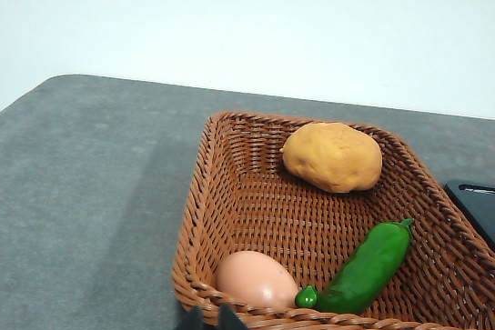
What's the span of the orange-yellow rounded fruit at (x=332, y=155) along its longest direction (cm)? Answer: 8.9 centimeters.
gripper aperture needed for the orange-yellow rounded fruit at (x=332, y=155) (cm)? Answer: 6.3 centimeters.
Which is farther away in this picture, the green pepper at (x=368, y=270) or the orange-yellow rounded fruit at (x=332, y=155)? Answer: The orange-yellow rounded fruit.
